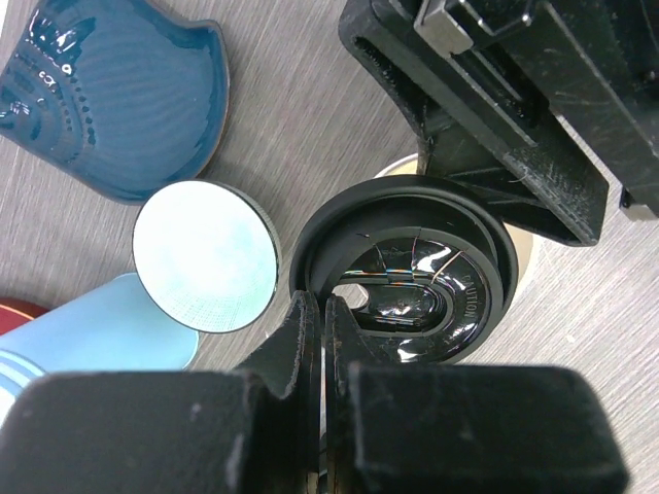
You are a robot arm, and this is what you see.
the point at (321, 293) ↔ the point at (291, 75) distance (millimeters): 206
depth of the point at (321, 293) (millimeters): 140
greater camera distance (the point at (25, 128), the point at (388, 267)): point at (25, 128)
distance between the point at (247, 33) and the point at (58, 330) (millimeters): 245
distance between the point at (453, 204) and the point at (25, 128) (millimeters): 349
